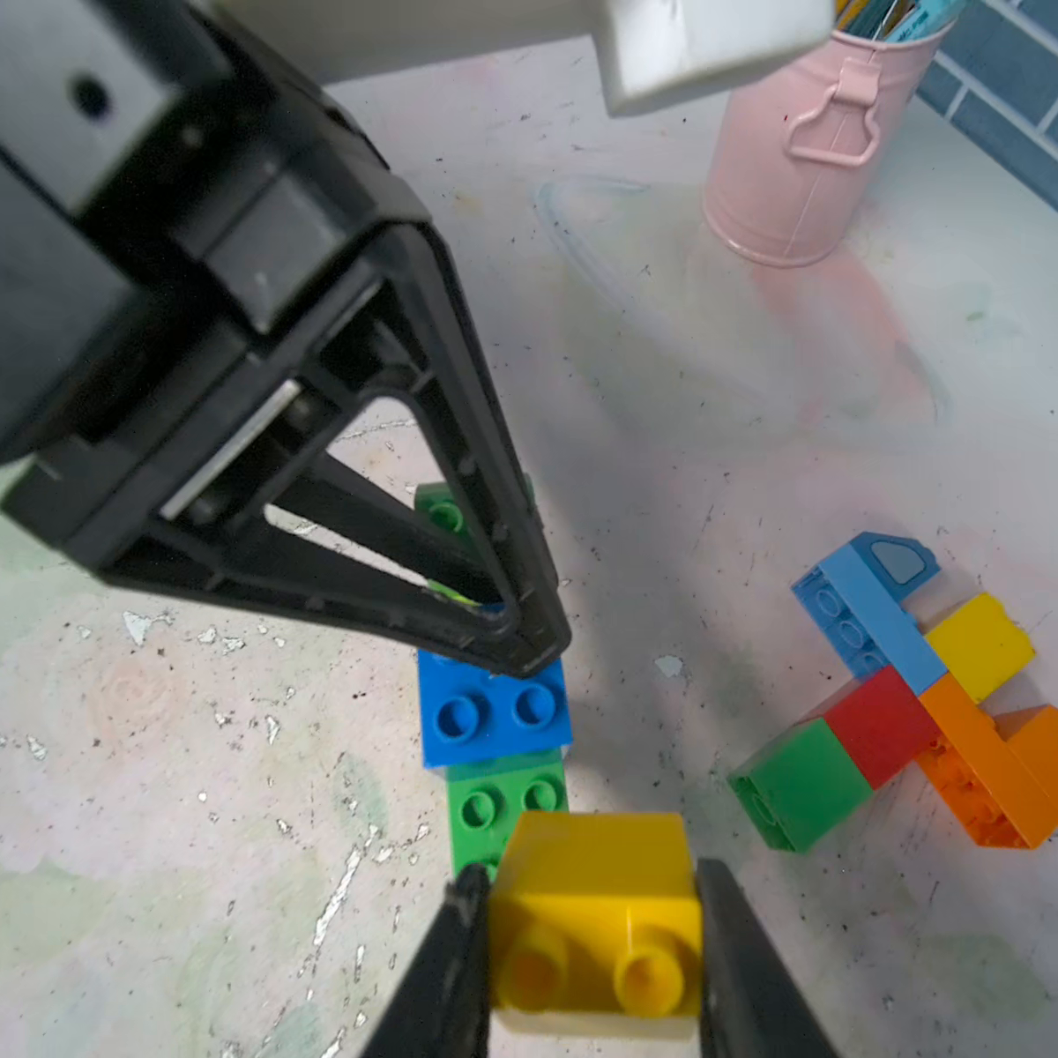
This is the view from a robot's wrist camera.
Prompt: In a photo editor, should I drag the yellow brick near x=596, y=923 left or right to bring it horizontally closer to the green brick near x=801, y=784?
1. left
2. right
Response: 2

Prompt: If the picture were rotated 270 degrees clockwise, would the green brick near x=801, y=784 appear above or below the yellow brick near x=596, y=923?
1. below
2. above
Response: 2

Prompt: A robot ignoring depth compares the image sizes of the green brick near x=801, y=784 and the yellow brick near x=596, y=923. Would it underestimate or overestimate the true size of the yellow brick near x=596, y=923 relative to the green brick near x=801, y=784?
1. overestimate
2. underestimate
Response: 1

